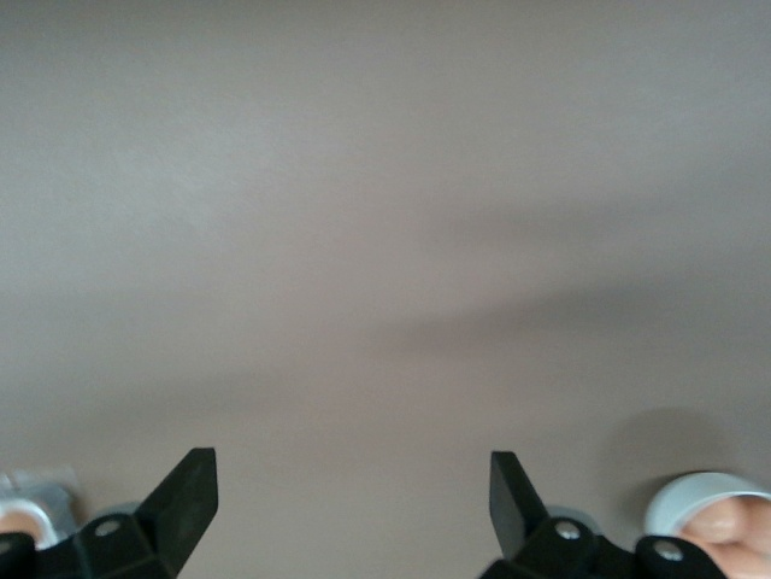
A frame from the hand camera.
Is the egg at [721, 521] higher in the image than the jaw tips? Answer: no
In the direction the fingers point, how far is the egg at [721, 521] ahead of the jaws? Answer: 18.8 cm
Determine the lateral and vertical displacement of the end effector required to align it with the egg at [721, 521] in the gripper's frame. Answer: 27.9 cm right, 14.8 cm down
